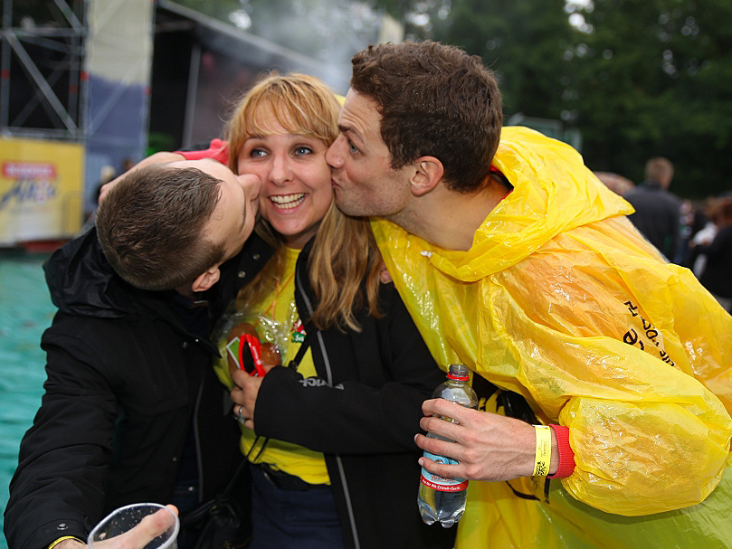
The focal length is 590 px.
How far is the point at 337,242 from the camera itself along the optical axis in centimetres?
195

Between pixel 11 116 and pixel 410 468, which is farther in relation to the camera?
pixel 11 116

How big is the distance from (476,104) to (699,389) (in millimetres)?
927

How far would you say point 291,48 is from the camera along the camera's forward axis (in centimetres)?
2510

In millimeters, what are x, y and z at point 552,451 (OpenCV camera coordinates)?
(435, 414, 1355)

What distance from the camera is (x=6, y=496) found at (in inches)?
149

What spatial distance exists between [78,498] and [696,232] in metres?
13.0

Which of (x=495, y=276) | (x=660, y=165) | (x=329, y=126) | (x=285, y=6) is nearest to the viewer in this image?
(x=495, y=276)

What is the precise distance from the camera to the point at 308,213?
1.98 metres

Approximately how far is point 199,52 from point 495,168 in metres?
15.7

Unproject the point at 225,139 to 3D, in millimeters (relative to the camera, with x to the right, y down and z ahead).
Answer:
(-548, -530, 2391)

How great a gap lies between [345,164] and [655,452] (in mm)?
1158

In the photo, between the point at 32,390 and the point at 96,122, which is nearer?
the point at 32,390

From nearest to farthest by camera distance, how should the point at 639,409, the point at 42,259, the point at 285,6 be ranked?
1. the point at 639,409
2. the point at 42,259
3. the point at 285,6

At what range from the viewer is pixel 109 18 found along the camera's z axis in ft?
38.3

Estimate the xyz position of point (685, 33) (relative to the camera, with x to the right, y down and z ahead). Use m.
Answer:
(16.50, -12.49, 29.58)

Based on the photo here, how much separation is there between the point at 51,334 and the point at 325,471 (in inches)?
33.9

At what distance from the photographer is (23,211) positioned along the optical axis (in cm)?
1093

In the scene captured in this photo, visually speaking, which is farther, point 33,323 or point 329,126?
point 33,323

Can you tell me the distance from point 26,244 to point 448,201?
11291 millimetres

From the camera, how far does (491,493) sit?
6.19ft

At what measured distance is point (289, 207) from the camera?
1.97 m

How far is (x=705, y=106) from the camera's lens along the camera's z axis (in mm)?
27361
